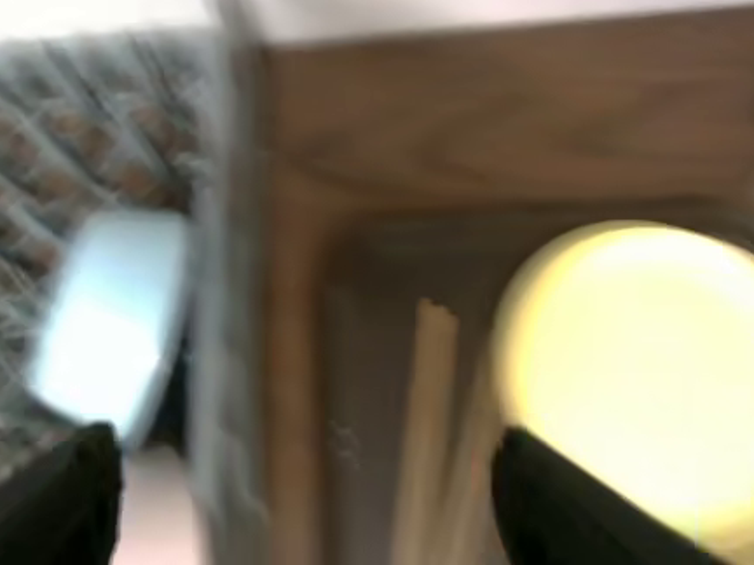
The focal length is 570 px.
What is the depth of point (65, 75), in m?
0.421
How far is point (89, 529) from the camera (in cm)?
8.4
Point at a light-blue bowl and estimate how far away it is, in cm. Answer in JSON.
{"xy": [114, 332], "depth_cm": 23.9}
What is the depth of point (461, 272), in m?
0.359
